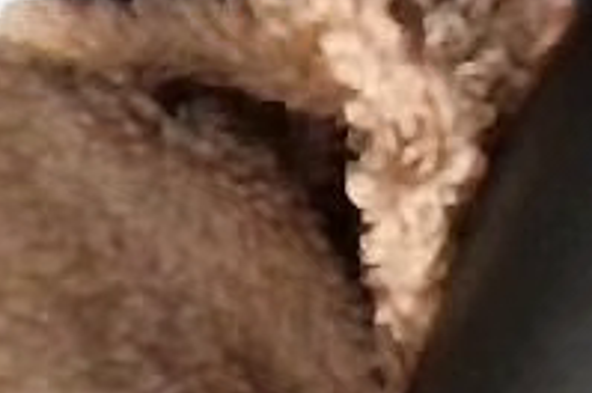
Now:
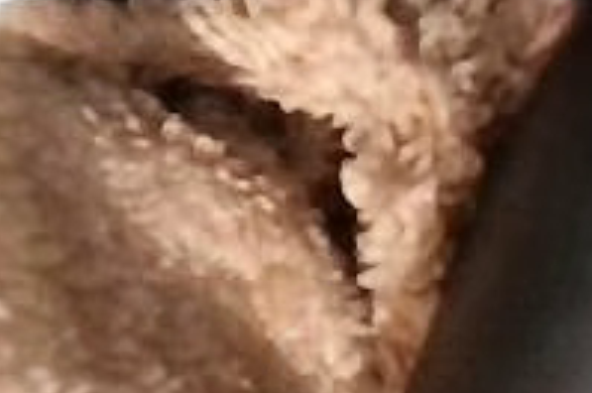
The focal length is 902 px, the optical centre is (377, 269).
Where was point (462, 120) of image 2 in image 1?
moved
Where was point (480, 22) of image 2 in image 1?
moved
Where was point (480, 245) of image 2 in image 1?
on the gripper
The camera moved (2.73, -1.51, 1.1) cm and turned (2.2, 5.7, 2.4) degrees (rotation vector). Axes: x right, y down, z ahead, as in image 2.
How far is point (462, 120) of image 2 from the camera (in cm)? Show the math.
Match in image 1: it moved, so can't triangulate
Depth ≈ 6.9 cm
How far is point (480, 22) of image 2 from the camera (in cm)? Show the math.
Match in image 1: it moved, so can't triangulate
Depth ≈ 6.8 cm
